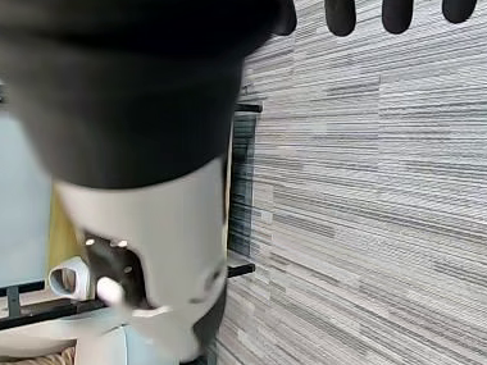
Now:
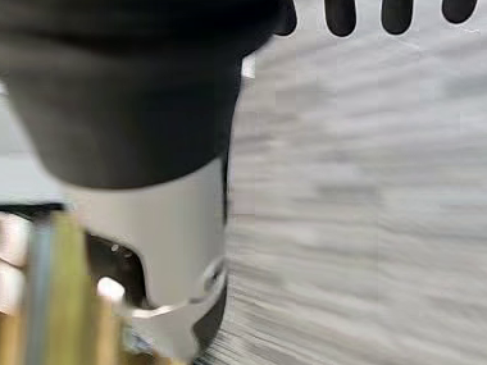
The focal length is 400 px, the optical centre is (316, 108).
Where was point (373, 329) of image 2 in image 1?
[368, 193]
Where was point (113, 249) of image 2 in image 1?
on the gripper
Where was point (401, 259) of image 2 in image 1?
[391, 135]
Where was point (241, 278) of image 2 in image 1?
[270, 169]
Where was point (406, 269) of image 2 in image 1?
[394, 143]
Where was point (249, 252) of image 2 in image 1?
[276, 148]
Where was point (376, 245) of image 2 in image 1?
[372, 127]
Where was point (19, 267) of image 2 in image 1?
hidden
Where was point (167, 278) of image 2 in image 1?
on the gripper
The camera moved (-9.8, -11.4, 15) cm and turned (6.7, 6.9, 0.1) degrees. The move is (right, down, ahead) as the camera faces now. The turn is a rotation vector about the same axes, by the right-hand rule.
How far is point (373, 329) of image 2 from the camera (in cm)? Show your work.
Same point in image 1: (368, 193)
Lens distortion: small
Corrected for the turn = (368, 193) rotated by (-6.7, -6.9, -0.1) degrees = (321, 242)
Parallax in y = 242 - 329 = -87 px
Pixels from centre = 242 - 108 = 134 px
Depth = (focal length * move down - pixels from centre * move ahead) / parallax = (400 * (-11.4) - 134 * 15) / (-87) = (-4560 - 2010) / (-87) = -6570 / (-87) = 75.5 cm
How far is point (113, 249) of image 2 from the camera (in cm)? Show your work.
Same point in image 1: it moves with the camera, so can't triangulate
Depth by eye ≈ 6.1 cm
